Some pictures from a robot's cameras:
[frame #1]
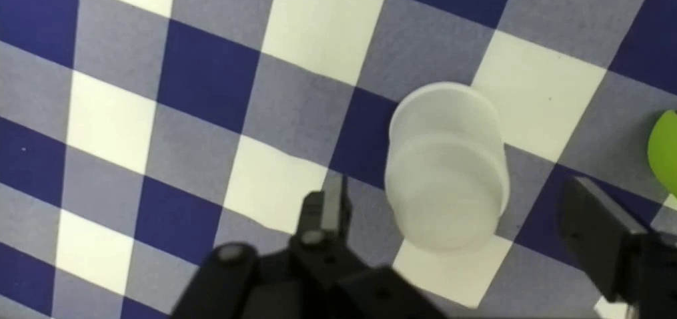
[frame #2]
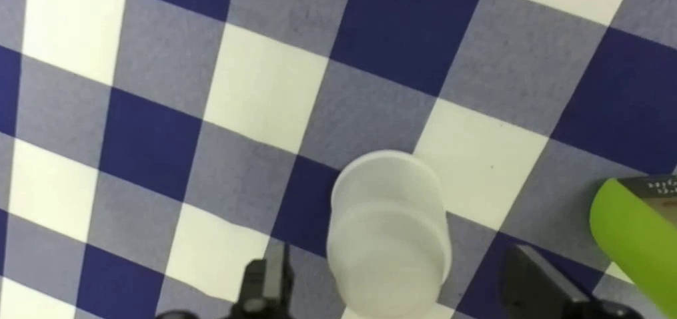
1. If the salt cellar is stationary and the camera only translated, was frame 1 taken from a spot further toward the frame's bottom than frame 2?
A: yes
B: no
A
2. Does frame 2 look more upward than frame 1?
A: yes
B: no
A
